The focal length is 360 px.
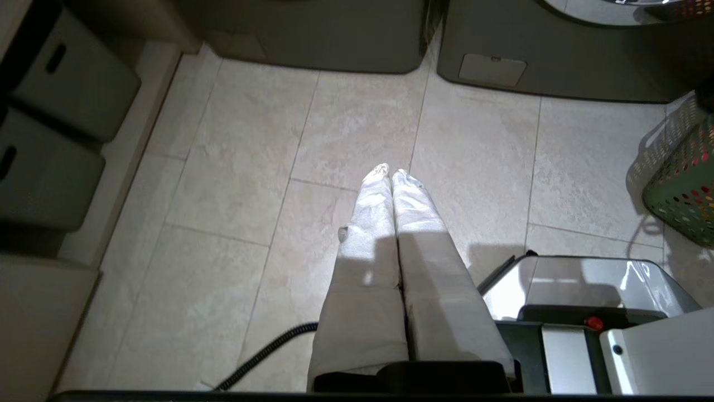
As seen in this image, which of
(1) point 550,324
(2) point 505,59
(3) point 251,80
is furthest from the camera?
(3) point 251,80

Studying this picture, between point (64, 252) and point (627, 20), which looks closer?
point (627, 20)

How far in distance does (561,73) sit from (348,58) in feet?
1.914

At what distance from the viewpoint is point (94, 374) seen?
1.000 m

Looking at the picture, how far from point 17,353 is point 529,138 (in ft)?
4.711

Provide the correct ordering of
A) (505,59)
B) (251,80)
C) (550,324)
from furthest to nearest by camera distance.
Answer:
(251,80) → (505,59) → (550,324)

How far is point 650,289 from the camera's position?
2.193 ft

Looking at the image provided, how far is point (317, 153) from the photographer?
1.088 meters

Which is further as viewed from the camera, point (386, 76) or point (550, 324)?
point (386, 76)

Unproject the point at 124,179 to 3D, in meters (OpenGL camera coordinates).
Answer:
(-0.717, 0.070, -1.106)

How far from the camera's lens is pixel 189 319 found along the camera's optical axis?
3.295 feet

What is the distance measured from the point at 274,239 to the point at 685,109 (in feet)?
3.970

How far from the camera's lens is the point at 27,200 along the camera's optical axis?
0.892 metres

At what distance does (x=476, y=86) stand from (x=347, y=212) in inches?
21.26

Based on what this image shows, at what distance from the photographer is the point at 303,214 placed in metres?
1.044

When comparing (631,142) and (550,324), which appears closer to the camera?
(550,324)

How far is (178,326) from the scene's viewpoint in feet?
3.290

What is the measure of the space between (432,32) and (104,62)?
95.1 centimetres

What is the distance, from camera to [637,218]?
0.943 metres

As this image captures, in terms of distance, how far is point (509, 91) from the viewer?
1076 mm

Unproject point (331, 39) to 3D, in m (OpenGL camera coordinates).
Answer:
(-0.074, 0.449, -1.003)

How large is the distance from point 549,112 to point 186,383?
1.261m

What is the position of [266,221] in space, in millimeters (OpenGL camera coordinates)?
(-264, -56, -1051)
